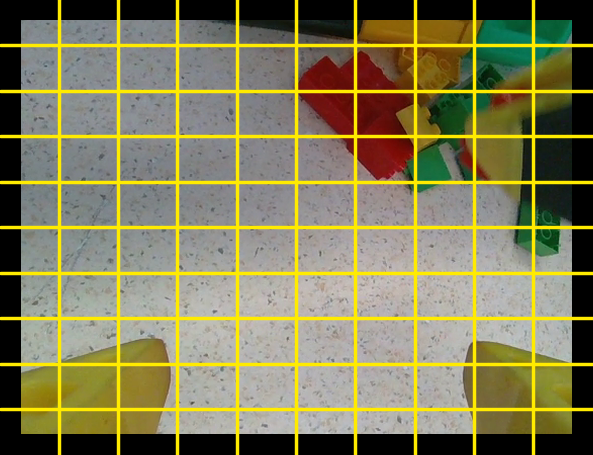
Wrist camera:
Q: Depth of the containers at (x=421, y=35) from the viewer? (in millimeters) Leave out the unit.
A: 337
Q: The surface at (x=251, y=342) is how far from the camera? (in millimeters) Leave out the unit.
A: 260
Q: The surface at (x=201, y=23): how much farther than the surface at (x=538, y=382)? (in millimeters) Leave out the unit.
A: 235
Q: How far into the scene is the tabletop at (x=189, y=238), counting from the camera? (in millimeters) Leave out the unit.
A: 262
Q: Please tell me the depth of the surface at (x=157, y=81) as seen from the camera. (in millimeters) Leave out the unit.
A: 279
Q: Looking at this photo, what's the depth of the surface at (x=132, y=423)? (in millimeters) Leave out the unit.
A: 80
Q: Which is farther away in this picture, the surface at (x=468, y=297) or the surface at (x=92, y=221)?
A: surface at (x=468, y=297)
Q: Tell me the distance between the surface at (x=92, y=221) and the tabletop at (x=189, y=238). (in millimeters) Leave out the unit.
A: 58
